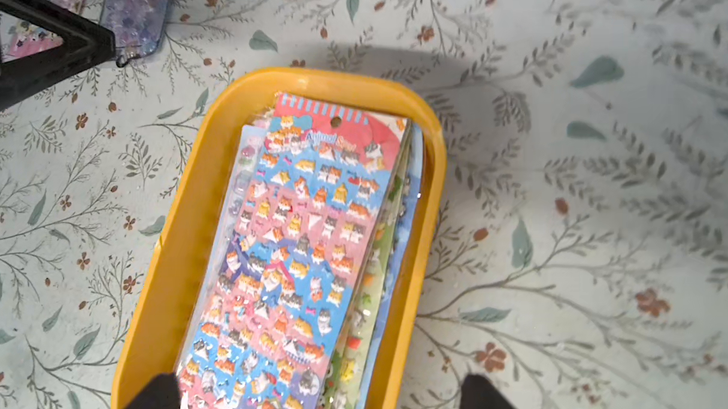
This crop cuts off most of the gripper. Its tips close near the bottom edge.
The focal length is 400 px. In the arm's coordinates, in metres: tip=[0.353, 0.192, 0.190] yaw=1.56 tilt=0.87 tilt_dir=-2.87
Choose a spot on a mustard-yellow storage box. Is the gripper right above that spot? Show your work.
Mustard-yellow storage box: pixel (164, 264)
Spot straight below the gripper: (397, 364)
Offset right in the image ≈ -0.146 m
Offset up in the image ≈ 0.050 m
Image right, in the arm's axes = (cos(yaw), sin(yaw)) = (cos(1.56), sin(1.56)) = (0.011, 1.000)
Image up, in the arm's axes = (-sin(yaw), cos(yaw)) = (-1.000, 0.011)
Move = offset right × image right + offset up × image up = -0.146 × (0.011, 1.000) + 0.050 × (-1.000, 0.011) = (-0.052, -0.145) m
Goal = tip + move = (0.353, 0.192) + (-0.052, -0.145) = (0.301, 0.047) m
Distance to move = √((-0.052)² + (-0.145)²) = 0.154 m
Lined up (within 0.02 m)? 0.154 ≥ 0.02, so no
